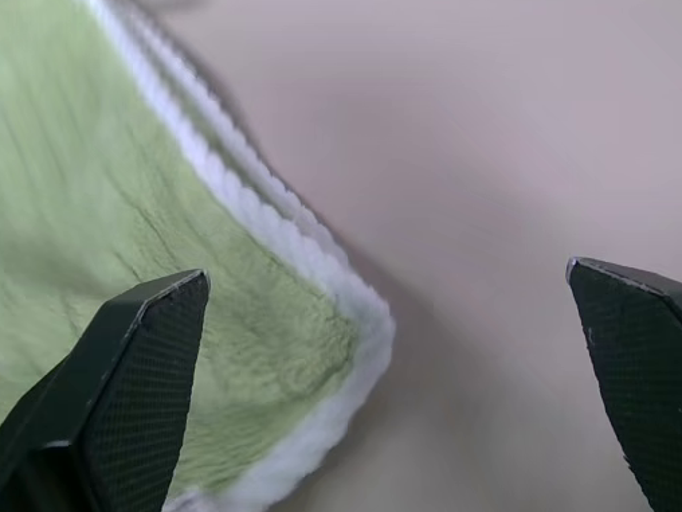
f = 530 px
pixel column 238, row 389 vs pixel column 91, row 395 nearer camera: Pixel column 91, row 395
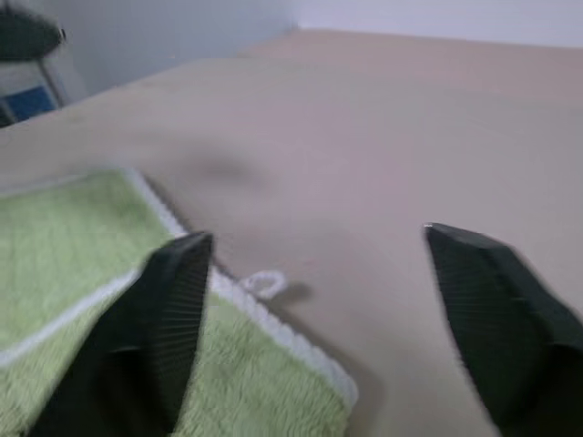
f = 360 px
pixel column 17, row 297 vs pixel column 318, row 297 nearer camera: Pixel column 318, row 297
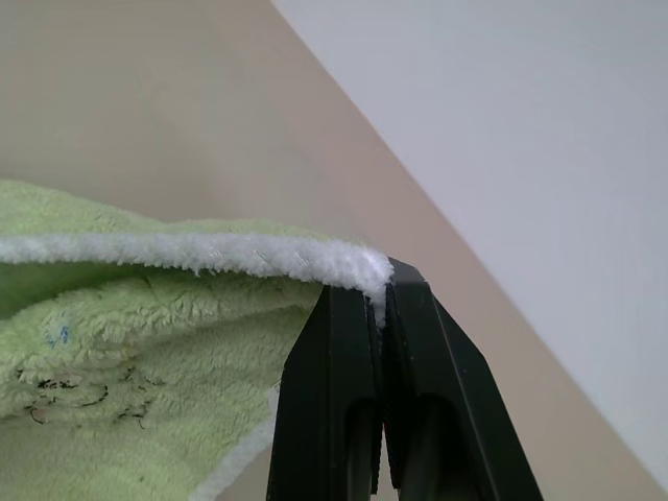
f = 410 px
pixel column 395, row 293 vs pixel column 88, row 293 nearer camera: Pixel column 395, row 293
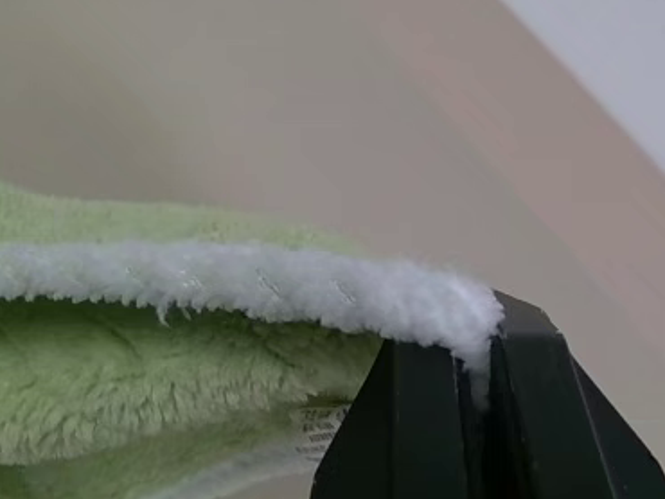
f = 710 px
pixel column 142, row 420 vs pixel column 412, row 424 nearer camera: Pixel column 412, row 424
